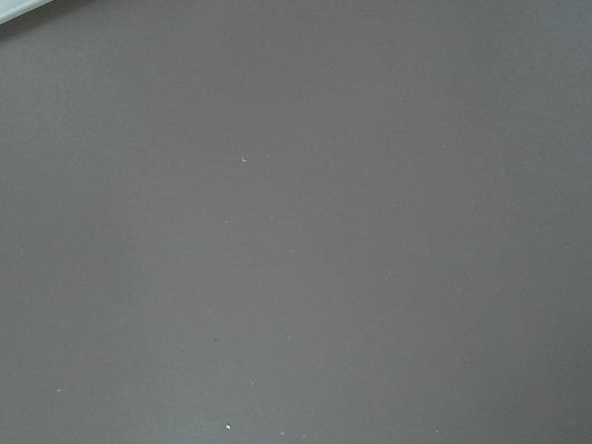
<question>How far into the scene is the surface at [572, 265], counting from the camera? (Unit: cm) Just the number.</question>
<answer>31.1</answer>
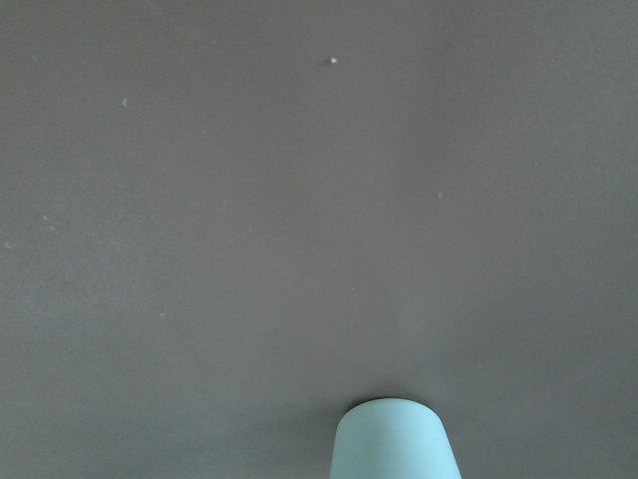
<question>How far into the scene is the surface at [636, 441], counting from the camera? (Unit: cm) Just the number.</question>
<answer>25.2</answer>
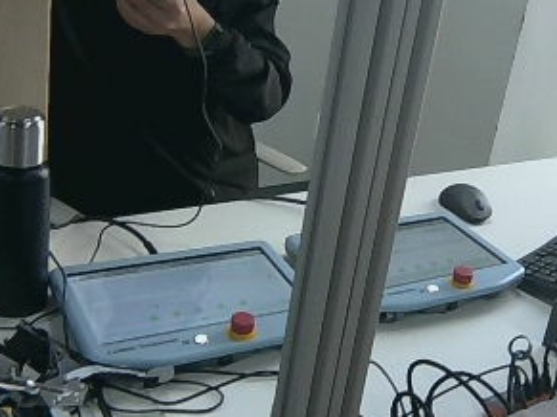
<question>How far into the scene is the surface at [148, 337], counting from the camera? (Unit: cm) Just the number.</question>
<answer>104.3</answer>
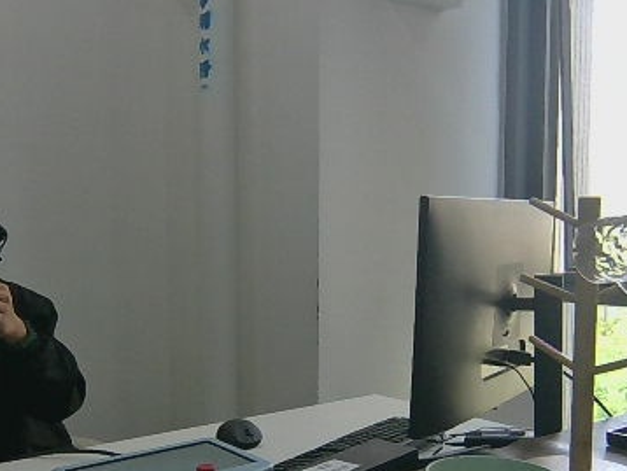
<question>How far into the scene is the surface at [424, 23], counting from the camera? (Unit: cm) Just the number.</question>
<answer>288.9</answer>
